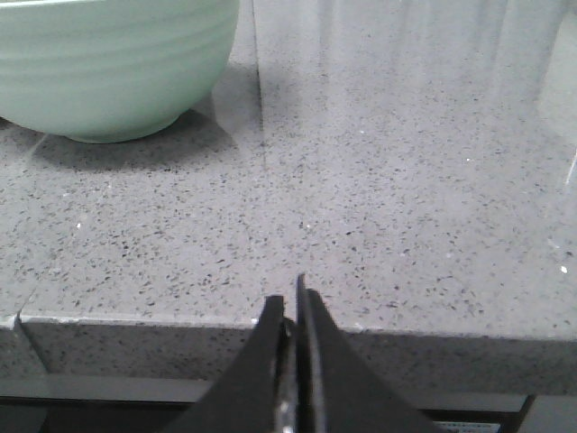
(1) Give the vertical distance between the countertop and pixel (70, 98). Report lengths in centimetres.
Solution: ~4.6 centimeters
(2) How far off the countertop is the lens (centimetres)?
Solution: ~13.6 centimeters
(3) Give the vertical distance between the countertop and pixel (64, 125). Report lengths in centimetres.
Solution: ~2.7 centimeters
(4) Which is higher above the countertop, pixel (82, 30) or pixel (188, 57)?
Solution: pixel (82, 30)
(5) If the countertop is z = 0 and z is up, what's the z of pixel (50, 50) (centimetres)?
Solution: ~7.4 centimeters
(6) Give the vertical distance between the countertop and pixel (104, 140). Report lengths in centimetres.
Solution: ~0.0 centimeters
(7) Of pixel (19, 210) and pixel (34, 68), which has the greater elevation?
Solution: pixel (34, 68)
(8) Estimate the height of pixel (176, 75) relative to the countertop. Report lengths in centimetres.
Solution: ~5.1 centimeters
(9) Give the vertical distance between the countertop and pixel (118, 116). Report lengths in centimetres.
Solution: ~3.0 centimeters
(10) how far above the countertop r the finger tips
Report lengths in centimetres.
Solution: ~4.2 centimeters
